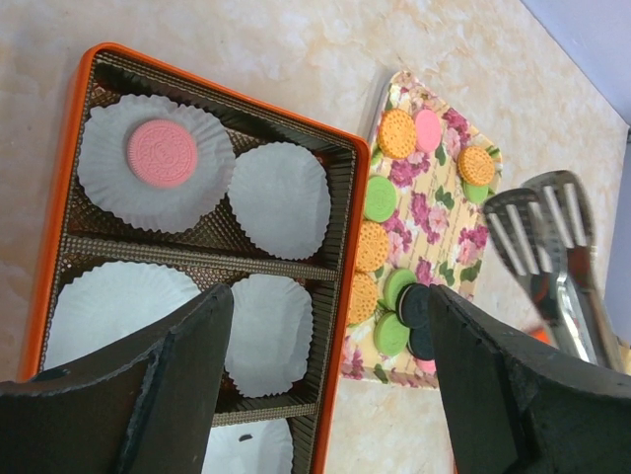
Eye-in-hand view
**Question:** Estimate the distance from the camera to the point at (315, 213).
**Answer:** About 35.3 cm

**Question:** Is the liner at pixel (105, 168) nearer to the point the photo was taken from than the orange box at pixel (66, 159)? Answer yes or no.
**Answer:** No

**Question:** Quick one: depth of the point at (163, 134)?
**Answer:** About 28.1 cm

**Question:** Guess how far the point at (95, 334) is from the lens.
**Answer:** About 27.1 cm

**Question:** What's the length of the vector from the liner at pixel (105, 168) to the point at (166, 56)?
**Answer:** About 9.0 cm

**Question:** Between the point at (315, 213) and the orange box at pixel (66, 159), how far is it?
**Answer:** About 18.6 cm

